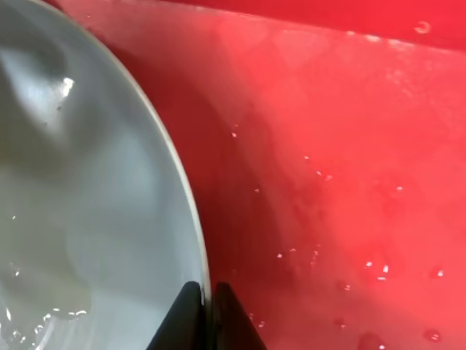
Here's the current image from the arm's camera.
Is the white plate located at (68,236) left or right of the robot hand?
Left.
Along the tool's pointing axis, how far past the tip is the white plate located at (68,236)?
About 2.5 cm.
